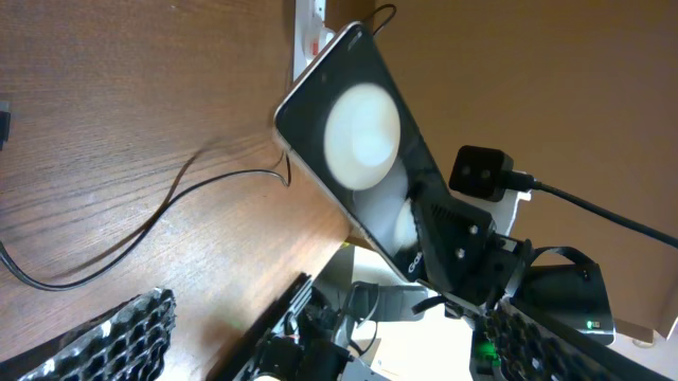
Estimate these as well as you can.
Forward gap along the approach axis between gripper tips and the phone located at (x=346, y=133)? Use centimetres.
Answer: For the fingertips to be even with the phone located at (x=346, y=133), the arm must advance 9.8 centimetres.
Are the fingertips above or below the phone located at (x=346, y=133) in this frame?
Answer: The fingertips appear below the phone located at (x=346, y=133) in the frame.
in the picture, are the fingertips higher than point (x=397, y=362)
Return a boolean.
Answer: True.
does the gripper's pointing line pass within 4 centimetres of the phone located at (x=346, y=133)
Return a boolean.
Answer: True
